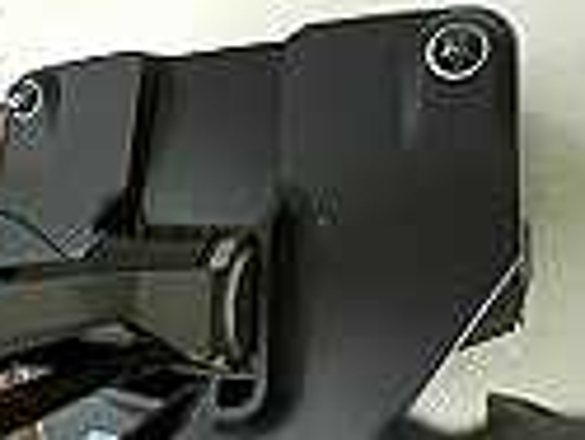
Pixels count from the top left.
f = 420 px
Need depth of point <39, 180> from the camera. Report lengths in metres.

Roughly 0.546 m from the viewpoint.

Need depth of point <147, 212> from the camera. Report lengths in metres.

Roughly 0.521 m from the viewpoint.

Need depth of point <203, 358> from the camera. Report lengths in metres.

Roughly 0.338 m from the viewpoint.

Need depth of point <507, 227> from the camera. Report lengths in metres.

Roughly 0.373 m from the viewpoint.

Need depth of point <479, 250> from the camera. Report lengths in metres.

Roughly 0.377 m from the viewpoint.

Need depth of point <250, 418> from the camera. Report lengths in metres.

Roughly 0.404 m from the viewpoint.

